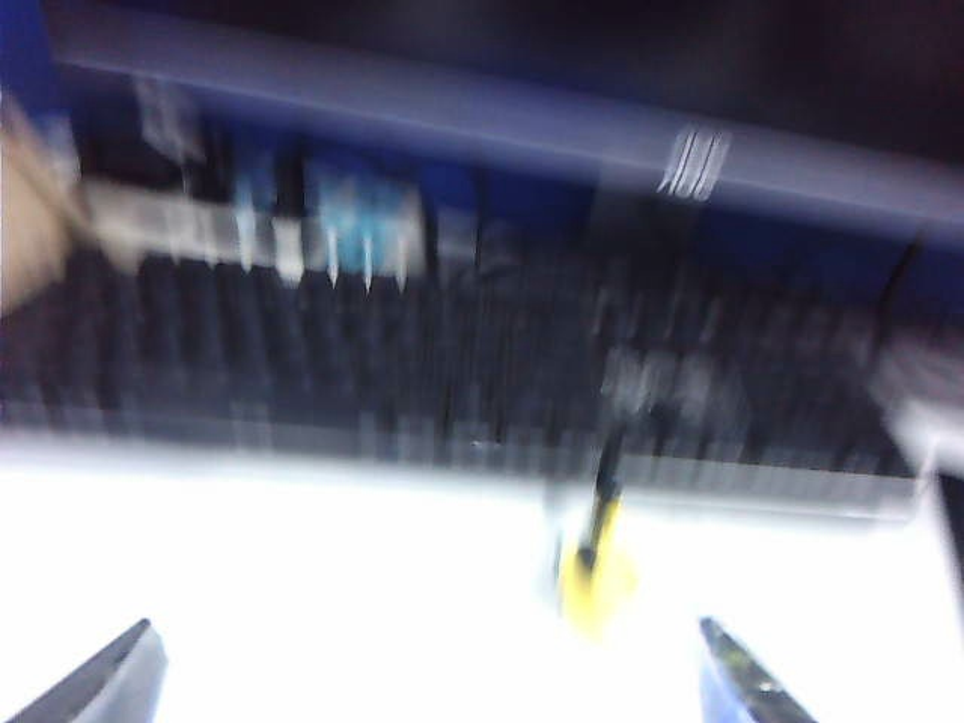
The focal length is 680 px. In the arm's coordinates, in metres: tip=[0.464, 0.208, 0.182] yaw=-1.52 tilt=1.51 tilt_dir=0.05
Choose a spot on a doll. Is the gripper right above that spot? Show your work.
Doll: pixel (591, 565)
Where the gripper would land: below the image
Error right in the image ≈ 0.056 m
Error up in the image ≈ 0.112 m
Image right, in the arm's axes = (cos(yaw), sin(yaw)) = (cos(-1.52), sin(-1.52)) = (0.051, -0.999)
Image up, in the arm's axes = (-sin(yaw), cos(yaw)) = (0.999, 0.051)
Move = error right · image right + error up · image up = 0.056 · (0.051, -0.999) + 0.112 · (0.999, 0.051) = (0.115, -0.050) m
New position = tip + move = (0.464, 0.208) + (0.115, -0.050) = (0.579, 0.158) m
Distance to move = √(0.115² + (-0.050)²) = 0.125 m
Lined up (within 0.02 m)? 0.125 ≥ 0.02, so no
